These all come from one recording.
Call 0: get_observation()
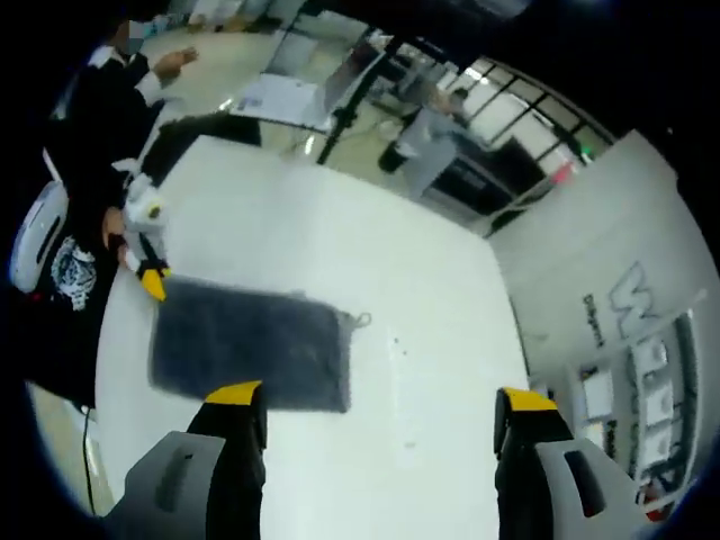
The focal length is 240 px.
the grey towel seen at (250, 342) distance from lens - 0.3 meters.
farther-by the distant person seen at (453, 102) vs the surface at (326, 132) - 1.8 meters.
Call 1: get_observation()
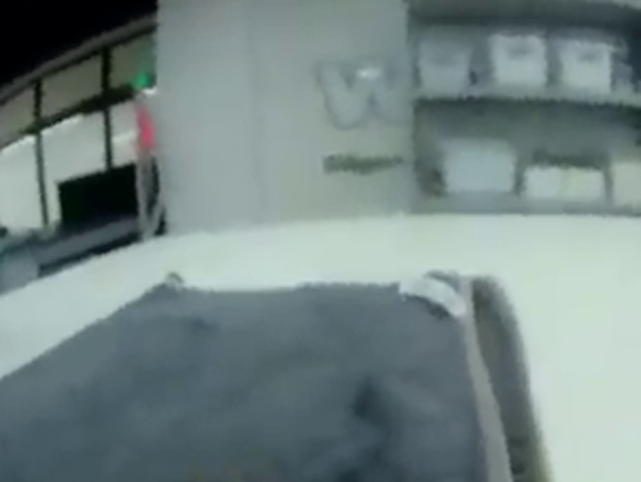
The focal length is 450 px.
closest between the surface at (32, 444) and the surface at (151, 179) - The surface at (32, 444).
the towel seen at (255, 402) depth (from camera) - 0.2 meters.
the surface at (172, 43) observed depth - 2.8 meters.
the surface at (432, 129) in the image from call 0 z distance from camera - 2.0 meters.
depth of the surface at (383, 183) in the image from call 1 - 2.8 meters.
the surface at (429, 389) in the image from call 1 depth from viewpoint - 0.2 meters.
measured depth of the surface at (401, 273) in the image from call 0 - 0.6 meters.
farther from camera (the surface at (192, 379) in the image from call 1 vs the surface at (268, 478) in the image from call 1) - The surface at (192, 379) in the image from call 1.
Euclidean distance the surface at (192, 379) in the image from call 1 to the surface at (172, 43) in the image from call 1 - 3.1 meters.
